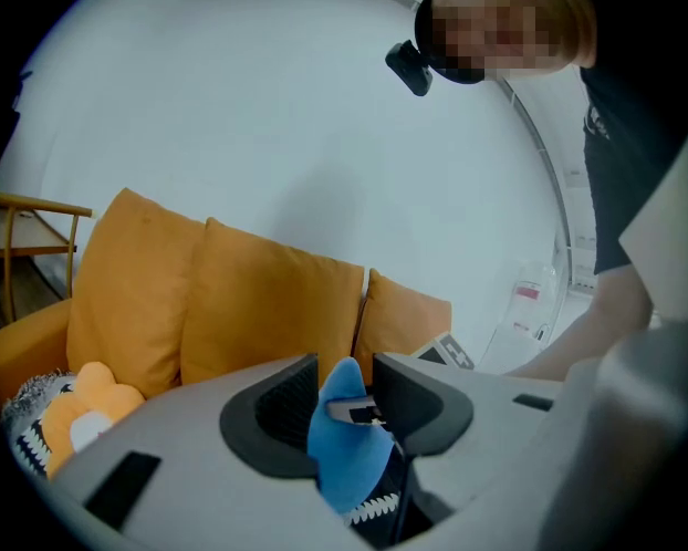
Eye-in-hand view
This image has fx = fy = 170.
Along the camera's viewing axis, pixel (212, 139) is 12.0 in out.
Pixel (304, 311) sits 12.5 in from the camera.
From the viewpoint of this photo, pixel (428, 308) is 18.5 in away.
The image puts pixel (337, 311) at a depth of 14.1 in.
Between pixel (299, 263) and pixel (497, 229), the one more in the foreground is pixel (299, 263).
